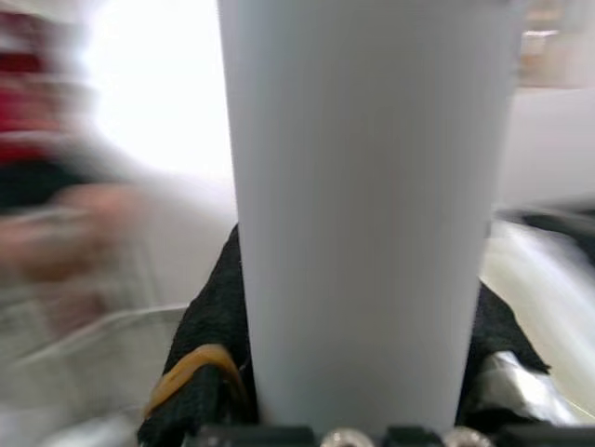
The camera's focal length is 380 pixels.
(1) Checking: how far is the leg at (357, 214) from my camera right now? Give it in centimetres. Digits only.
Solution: 5.4
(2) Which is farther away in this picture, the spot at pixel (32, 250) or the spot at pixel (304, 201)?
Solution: spot at pixel (32, 250)
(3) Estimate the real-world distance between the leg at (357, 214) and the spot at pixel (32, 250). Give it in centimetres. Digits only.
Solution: 92.5
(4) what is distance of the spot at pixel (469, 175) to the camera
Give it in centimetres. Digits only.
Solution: 5.4
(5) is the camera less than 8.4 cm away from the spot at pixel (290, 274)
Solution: yep
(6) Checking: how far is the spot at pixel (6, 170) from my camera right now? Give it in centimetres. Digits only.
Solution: 81.6
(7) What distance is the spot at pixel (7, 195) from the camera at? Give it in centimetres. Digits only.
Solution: 82.9
